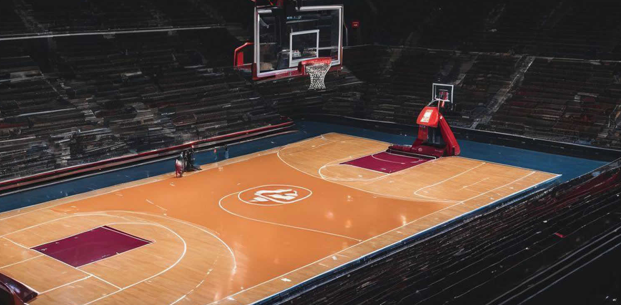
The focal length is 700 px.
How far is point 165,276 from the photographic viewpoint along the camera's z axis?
11999 millimetres

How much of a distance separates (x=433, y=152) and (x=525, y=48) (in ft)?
26.4

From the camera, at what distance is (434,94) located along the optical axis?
24233 mm

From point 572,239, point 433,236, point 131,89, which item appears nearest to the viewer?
point 572,239

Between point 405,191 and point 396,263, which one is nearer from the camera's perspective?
point 396,263

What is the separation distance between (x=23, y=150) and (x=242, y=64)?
247 inches

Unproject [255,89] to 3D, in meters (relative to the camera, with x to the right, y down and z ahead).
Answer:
(-1.98, -2.26, 25.12)

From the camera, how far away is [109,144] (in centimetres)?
1988

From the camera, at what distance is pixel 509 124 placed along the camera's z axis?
912 inches

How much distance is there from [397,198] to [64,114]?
33.3ft

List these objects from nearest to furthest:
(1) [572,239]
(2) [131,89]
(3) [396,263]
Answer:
(1) [572,239] < (3) [396,263] < (2) [131,89]

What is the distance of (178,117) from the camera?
72.6ft

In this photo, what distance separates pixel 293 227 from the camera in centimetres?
1448

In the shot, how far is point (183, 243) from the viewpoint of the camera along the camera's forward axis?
44.5 ft

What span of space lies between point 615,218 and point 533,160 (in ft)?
44.6

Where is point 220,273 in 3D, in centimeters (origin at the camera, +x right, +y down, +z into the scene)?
(-157, 209, 1211)

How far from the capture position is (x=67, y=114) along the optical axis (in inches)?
794

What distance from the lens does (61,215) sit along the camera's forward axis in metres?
15.2

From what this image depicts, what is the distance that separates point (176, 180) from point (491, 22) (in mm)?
15426

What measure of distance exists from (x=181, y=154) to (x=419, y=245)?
360 inches

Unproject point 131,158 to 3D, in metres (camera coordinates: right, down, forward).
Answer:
(-5.11, 0.16, 19.75)

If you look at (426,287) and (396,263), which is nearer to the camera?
(426,287)

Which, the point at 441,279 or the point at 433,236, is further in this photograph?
the point at 433,236
